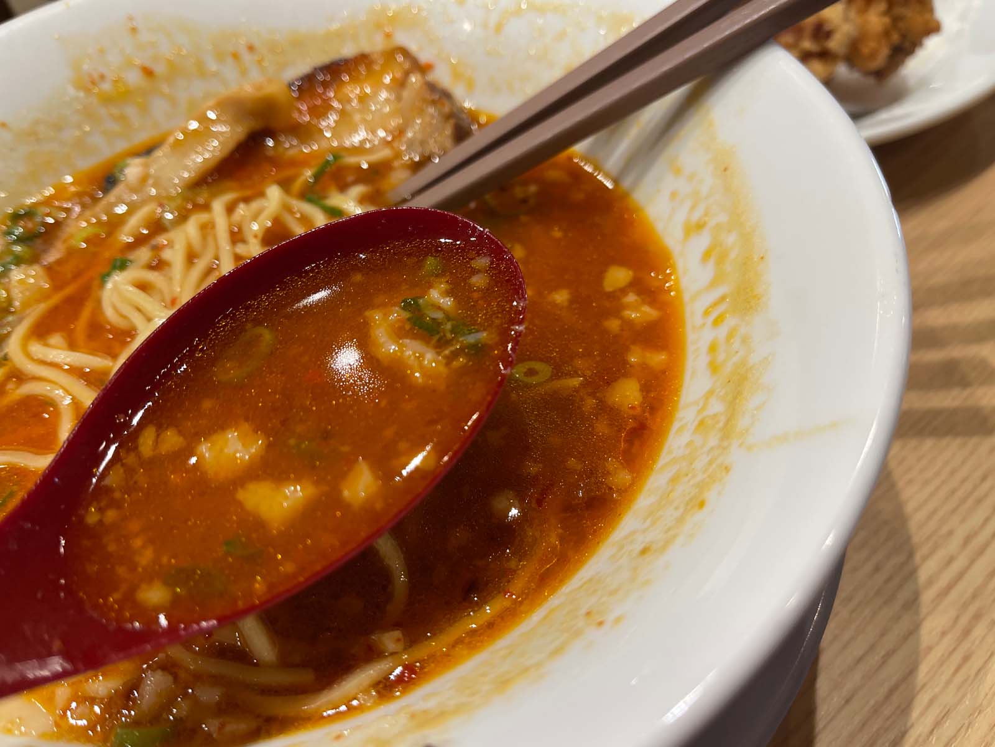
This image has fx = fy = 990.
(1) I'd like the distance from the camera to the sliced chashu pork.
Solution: About 20.2 cm
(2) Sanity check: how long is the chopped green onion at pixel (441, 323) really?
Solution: About 1.2 cm
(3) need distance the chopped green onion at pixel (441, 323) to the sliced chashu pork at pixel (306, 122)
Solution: About 8.4 cm
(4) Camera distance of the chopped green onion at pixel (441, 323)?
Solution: About 13.7 cm
